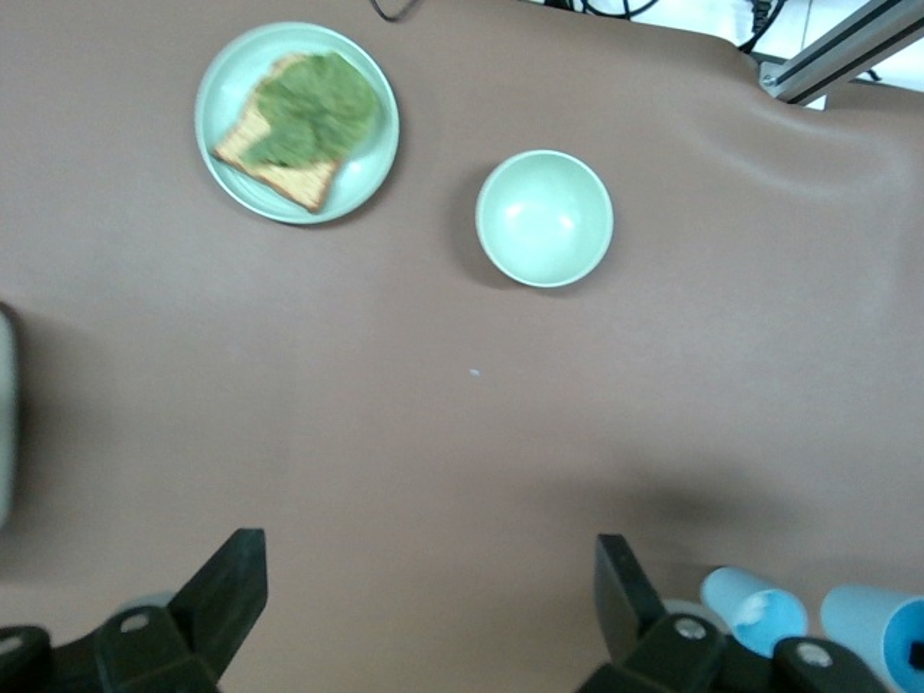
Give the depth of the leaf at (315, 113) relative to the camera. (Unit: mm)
Approximately 553 millimetres.
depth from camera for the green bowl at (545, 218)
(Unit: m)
About 0.596 metres.
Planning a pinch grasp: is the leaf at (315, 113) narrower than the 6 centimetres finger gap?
no
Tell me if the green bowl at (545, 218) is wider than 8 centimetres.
yes
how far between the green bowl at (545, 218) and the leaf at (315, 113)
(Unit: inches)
Roughly 10.1 inches.
